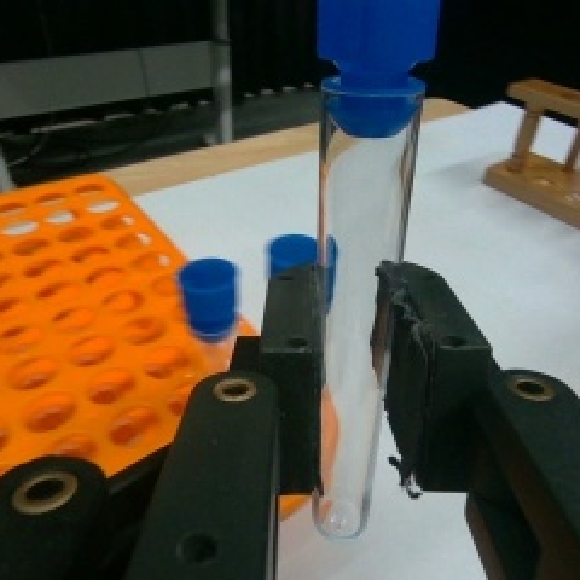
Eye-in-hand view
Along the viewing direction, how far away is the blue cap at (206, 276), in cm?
14.0 centimetres
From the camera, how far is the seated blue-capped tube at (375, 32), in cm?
5.5 centimetres
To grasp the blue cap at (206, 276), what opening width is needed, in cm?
1.3 centimetres
